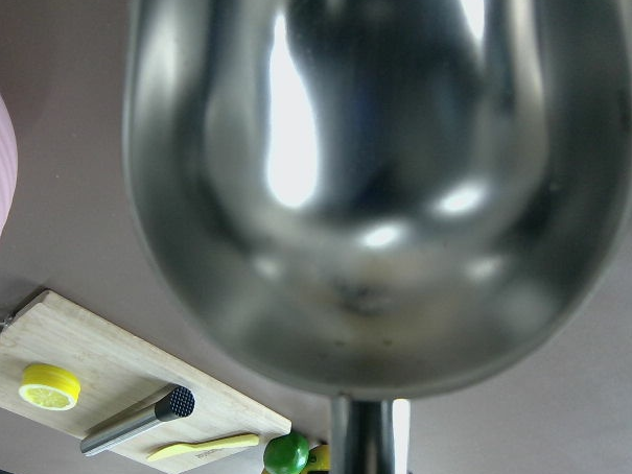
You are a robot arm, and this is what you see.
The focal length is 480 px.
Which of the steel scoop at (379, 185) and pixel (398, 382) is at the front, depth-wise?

Pixel (398, 382).

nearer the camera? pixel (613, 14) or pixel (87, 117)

Pixel (613, 14).

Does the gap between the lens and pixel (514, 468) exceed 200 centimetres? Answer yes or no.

No.

